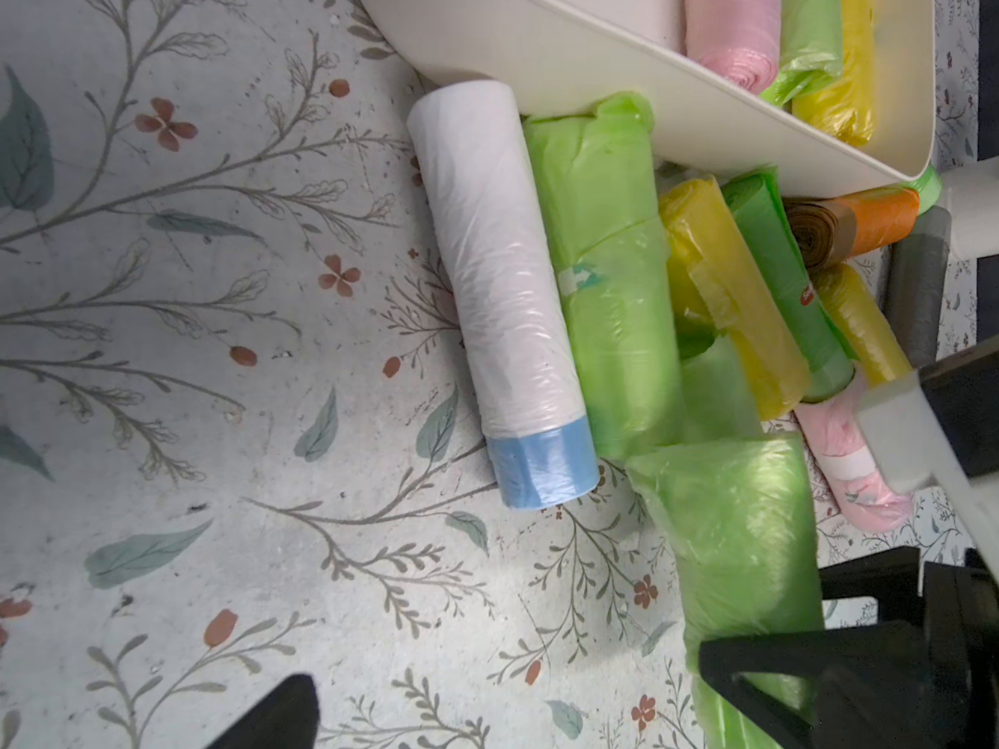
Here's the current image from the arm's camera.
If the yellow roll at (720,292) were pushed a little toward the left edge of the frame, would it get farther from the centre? No
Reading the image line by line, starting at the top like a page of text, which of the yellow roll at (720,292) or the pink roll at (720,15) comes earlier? The pink roll
